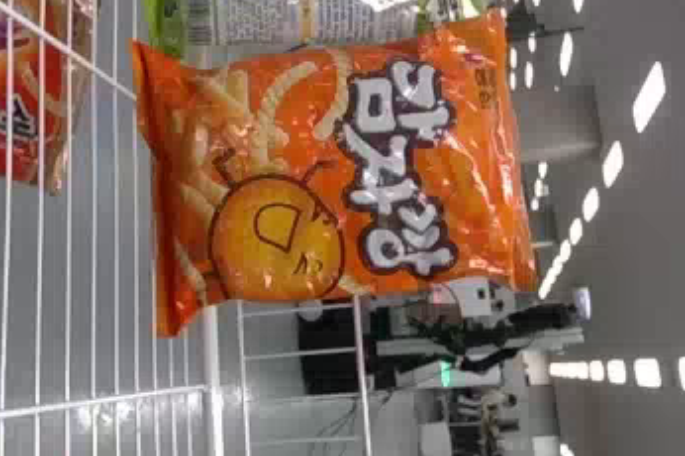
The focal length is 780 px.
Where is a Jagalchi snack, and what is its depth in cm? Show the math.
Position in the image: (323, 171)
Edge pixels: (153, 189), (518, 154)
Size in the image = sqrt((518 - 153)^2 + (189 - 154)^2) = 367 px
Actual size: about 21.6 cm
Depth = focal length * actual size / size in the image = 780 * 21.6 / 367 = 45.9 cm
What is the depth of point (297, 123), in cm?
43.9
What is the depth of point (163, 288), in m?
0.447
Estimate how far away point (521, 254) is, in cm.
47.2
